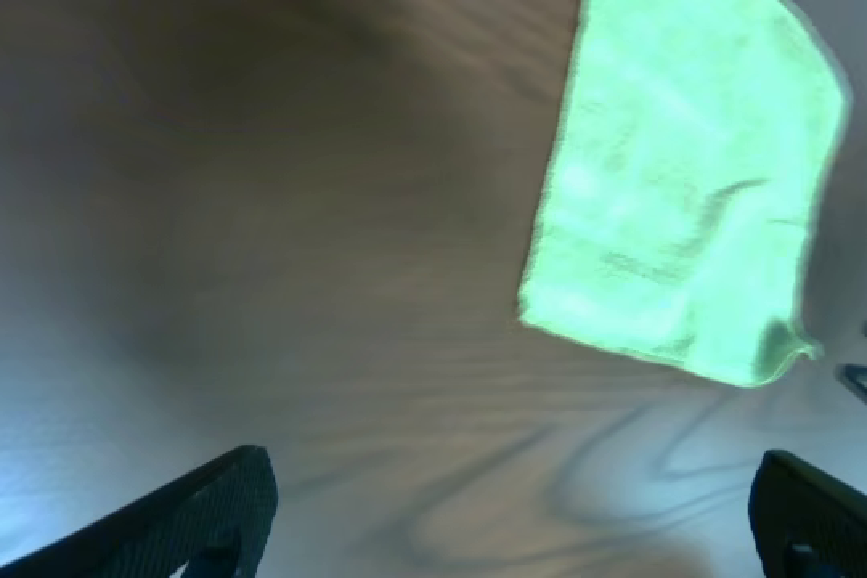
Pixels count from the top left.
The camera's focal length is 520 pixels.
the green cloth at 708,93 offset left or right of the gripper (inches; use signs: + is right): +5.8
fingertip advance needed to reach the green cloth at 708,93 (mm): 335
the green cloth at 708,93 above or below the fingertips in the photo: above
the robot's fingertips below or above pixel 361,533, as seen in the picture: above
